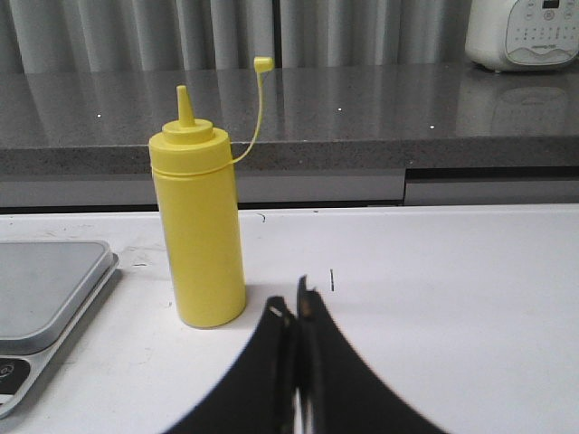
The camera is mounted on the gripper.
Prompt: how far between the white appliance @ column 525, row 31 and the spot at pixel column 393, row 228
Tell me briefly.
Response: Best guess: 573 mm.

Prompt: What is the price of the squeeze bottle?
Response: The price of the squeeze bottle cannot be determined from the photo.

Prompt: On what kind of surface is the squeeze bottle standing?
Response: It is standing on a plain white, flat surface.

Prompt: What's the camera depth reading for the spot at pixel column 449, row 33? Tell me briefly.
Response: About 1107 mm.

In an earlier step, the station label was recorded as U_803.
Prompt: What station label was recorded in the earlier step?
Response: The station label recorded in the earlier step was U_803.

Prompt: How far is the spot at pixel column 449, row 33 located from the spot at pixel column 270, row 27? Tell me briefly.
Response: Around 441 mm, point to point.

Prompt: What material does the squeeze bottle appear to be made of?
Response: The squeeze bottle appears to be made of plastic.

